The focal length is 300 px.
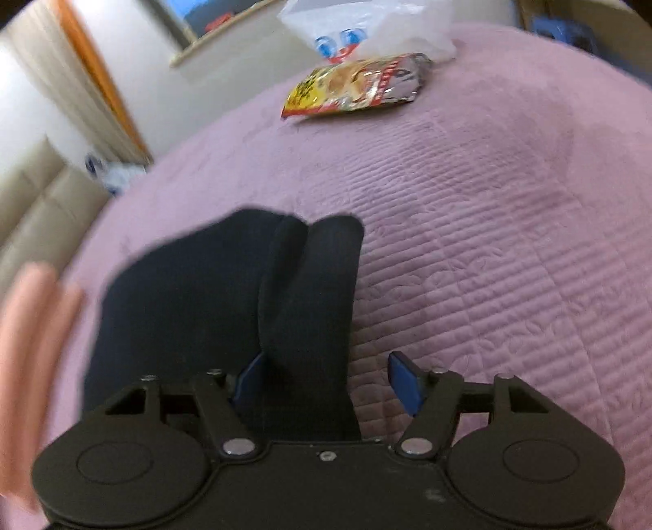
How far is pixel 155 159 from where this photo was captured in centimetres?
174.2

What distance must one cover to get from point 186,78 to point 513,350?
1.991 m

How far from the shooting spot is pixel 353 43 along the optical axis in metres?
0.529

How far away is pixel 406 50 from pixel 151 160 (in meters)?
1.939

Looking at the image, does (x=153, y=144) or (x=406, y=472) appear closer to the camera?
(x=406, y=472)

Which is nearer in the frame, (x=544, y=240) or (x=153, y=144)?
(x=544, y=240)

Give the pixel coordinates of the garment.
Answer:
(309, 294)

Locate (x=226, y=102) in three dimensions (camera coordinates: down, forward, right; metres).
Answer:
(-1.078, 1.505, -0.616)

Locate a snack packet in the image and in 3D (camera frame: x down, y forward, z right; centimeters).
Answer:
(359, 85), at (-30.4, 39.5, 4.5)

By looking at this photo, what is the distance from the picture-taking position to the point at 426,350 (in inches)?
7.27

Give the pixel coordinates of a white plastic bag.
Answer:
[366,29]

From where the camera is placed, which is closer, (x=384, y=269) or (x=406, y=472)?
(x=406, y=472)

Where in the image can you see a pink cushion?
(29, 326)

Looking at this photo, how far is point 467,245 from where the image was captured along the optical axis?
0.701 ft

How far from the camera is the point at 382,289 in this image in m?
0.228

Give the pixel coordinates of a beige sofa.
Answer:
[36,212]

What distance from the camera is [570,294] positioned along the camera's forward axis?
0.154 meters

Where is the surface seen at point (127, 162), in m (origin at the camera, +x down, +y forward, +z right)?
(-0.837, 1.638, -1.404)

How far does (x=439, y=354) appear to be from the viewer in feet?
0.585

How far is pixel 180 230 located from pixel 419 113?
440 mm

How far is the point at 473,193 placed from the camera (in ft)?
0.789

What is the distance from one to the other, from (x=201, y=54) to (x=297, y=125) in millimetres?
1419
